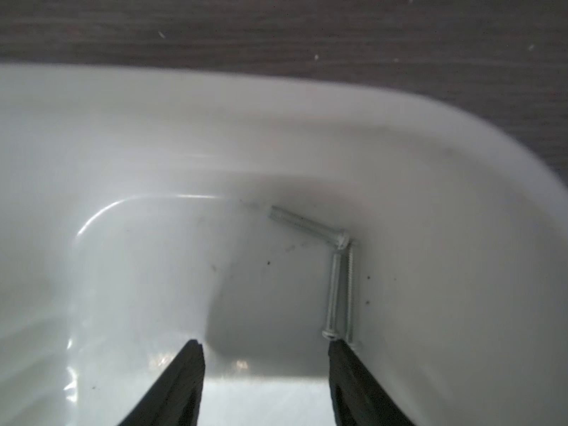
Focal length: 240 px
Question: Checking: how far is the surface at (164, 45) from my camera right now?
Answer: Around 9.6 cm

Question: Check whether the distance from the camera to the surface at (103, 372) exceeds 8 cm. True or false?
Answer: True

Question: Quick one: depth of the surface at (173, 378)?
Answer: Around 7.0 cm

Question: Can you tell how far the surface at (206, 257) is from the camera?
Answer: Around 10.0 cm

